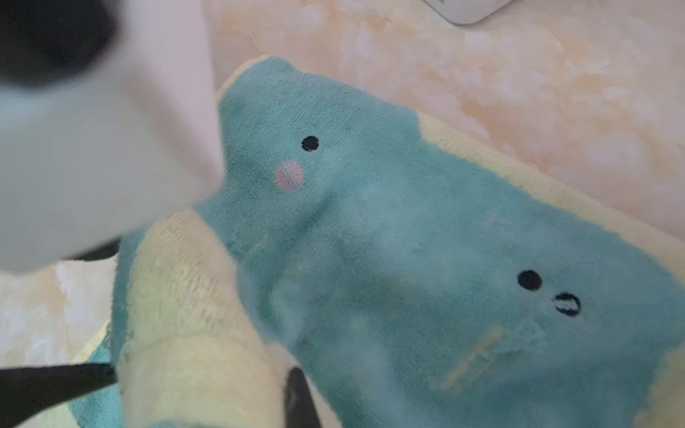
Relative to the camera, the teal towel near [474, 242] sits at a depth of 18.9 centimetres.
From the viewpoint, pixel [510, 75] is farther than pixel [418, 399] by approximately 7.0 centimetres.
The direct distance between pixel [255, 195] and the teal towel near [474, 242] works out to 10.3 centimetres.
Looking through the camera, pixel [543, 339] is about 17.2 centimetres away.
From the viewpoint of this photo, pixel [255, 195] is 19.2 centimetres away.
